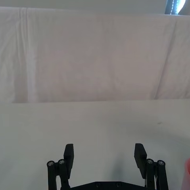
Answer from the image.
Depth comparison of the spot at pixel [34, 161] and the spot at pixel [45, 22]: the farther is the spot at pixel [45, 22].
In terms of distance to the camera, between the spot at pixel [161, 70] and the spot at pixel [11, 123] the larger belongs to the spot at pixel [161, 70].
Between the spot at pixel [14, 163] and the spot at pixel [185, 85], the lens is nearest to the spot at pixel [14, 163].
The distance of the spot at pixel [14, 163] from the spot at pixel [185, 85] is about 67.7 cm.
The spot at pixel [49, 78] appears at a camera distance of 57.2 cm.
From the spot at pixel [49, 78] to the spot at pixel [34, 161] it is 32.0 cm.
